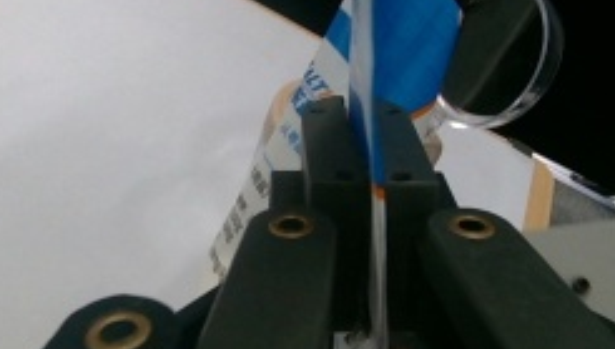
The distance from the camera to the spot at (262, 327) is 6.0 centimeters.
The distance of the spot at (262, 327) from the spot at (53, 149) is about 31.2 centimeters.
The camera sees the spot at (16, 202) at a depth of 29.9 centimeters.
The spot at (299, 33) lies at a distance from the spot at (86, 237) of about 29.8 centimeters.
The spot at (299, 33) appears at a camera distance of 51.6 centimeters.
